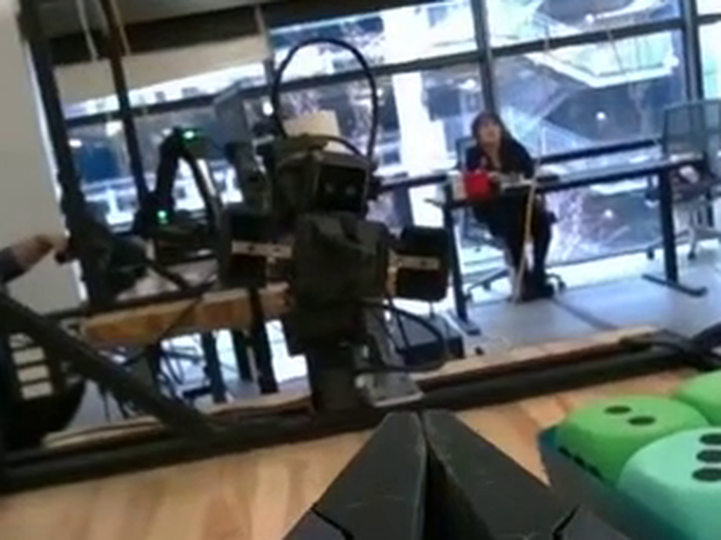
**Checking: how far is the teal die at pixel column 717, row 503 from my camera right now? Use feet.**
1.2 ft

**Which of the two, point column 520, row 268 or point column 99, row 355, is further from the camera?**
Point column 520, row 268

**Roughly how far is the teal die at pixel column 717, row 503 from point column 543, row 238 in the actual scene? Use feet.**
15.1 ft

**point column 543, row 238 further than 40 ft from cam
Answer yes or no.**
No

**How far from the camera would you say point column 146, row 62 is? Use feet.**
16.8 ft

